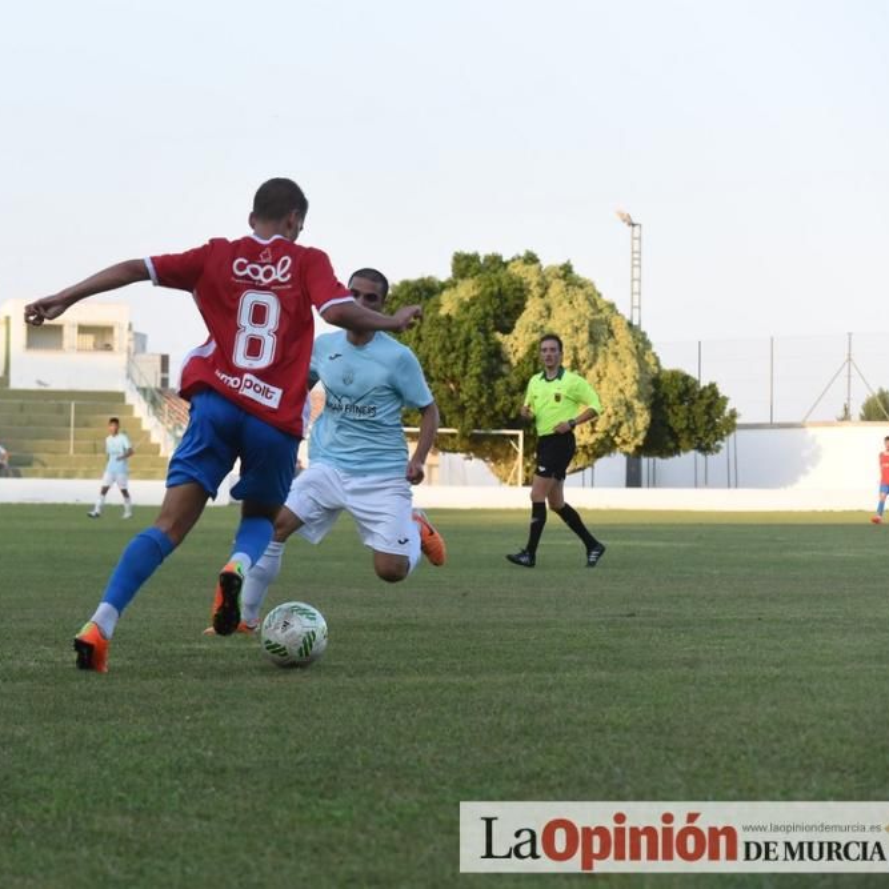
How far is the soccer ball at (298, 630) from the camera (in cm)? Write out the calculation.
Edge pixels: (258, 634), (328, 634)
Actual size ≈ 30.1 cm
Apparent size = 328 − 258 = 70 px
Focal length ≈ 1670 px
Distance from the camera = focal length × actual size / apparent size = 1670 × 30.1 / 70 = 718.1 cm
